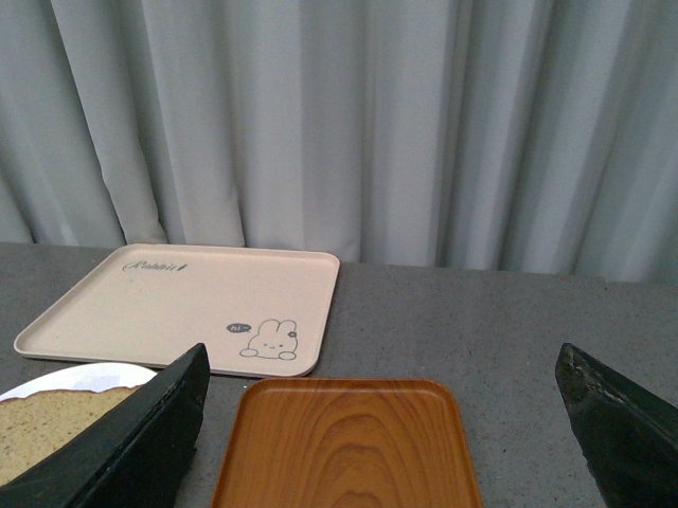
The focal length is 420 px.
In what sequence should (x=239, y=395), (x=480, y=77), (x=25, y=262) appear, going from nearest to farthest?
(x=239, y=395)
(x=480, y=77)
(x=25, y=262)

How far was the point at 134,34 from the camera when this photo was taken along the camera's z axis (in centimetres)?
55.8

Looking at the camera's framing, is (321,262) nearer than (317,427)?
No

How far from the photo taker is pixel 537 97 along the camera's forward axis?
578mm

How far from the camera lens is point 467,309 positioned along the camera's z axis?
58.2 centimetres

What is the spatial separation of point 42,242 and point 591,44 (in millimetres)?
925

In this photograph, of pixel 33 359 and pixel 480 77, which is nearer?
pixel 33 359

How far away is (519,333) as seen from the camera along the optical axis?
0.536m

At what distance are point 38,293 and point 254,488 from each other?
478 millimetres

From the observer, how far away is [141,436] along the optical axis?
0.073m

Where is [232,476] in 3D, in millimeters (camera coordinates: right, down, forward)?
(-95, 194, 372)

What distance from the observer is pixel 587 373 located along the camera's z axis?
3.44 inches

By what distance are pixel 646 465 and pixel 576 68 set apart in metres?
0.594

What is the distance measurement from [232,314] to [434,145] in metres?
0.361

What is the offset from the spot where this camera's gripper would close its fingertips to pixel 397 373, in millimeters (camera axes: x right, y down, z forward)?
(59, 107, 379)

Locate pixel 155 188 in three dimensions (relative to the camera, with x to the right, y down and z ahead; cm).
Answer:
(-29.8, -11.4, 68.0)

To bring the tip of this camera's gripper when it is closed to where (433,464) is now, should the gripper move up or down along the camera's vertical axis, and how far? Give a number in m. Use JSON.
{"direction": "down", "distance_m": 0.163}

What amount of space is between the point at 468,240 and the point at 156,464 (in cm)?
63.9

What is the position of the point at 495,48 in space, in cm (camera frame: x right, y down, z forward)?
(20.0, -27.1, 53.7)

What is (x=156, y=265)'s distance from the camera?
2.254 feet

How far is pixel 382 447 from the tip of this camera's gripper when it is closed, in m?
0.335

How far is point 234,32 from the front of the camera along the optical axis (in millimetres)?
543

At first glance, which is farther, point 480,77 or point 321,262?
point 321,262

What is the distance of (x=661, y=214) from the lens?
0.584 m

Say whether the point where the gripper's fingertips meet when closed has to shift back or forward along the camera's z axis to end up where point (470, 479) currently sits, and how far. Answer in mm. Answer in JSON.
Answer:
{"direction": "forward", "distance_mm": 259}

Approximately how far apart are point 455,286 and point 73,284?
582 mm

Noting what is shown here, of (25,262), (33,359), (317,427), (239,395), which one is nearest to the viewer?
(317,427)
